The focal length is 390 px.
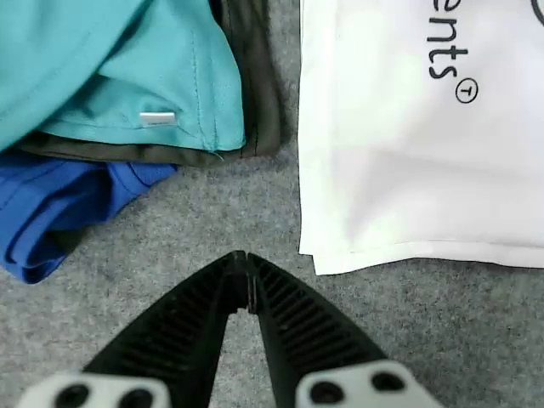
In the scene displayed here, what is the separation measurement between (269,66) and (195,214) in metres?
0.083

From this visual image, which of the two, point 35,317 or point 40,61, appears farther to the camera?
point 35,317

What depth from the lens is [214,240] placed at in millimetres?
204

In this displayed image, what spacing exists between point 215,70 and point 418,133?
0.351 ft

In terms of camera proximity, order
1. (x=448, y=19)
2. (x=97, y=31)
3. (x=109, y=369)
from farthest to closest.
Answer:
(x=448, y=19)
(x=97, y=31)
(x=109, y=369)

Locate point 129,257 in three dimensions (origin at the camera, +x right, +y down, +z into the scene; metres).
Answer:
(-0.071, 0.032, 0.208)

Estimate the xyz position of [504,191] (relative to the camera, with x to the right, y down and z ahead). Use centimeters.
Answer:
(12.3, -0.4, 19.7)

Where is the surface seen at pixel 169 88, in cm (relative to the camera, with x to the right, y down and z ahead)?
(-3.7, -4.4, 15.6)

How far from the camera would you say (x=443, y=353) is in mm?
205

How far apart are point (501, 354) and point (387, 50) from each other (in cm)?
16.8

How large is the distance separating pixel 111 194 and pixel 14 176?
0.136 ft

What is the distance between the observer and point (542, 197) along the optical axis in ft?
0.647

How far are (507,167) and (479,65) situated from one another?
0.172ft

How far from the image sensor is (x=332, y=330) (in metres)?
0.092

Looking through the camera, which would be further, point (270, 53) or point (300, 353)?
point (270, 53)

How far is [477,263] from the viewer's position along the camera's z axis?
0.655 ft

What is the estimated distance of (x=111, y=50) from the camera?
0.155 metres

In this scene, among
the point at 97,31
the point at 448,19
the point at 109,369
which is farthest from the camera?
the point at 448,19

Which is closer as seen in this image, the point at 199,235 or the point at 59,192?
the point at 59,192

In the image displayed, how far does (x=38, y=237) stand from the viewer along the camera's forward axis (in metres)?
0.155

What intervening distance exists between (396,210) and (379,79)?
6.7 centimetres

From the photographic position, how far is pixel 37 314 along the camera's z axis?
8.50 inches

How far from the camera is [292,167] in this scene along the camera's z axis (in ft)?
0.649
